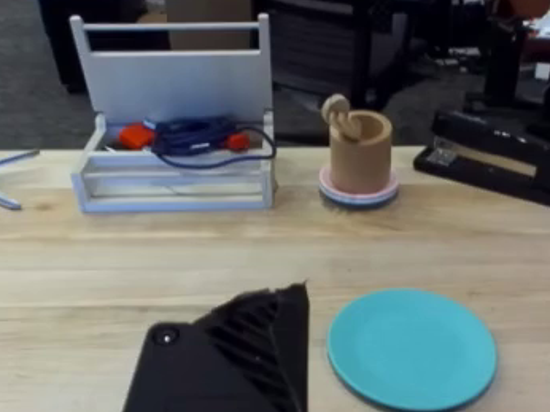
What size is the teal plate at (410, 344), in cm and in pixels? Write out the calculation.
Actual span ~ 11.3 cm
Edges: (328, 351), (495, 351)
Apparent span = 495 - 328 = 167 px
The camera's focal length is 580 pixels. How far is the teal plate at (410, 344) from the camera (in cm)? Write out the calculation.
Depth = focal length * actual span / apparent span = 580 * 11.3 / 167 = 39.2 cm
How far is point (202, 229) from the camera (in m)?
0.53
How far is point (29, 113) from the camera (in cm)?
295.8
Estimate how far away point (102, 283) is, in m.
0.47
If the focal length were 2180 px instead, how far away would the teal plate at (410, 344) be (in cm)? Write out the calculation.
Depth = focal length * actual span / apparent span = 2180 * 11.3 / 167 = 147.5 cm
